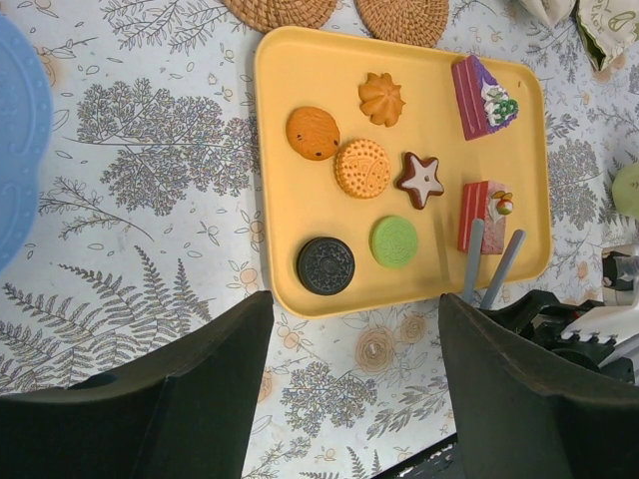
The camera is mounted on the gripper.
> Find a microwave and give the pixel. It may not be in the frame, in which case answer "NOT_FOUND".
NOT_FOUND
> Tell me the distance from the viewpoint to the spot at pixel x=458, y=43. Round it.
Roughly 0.40 m
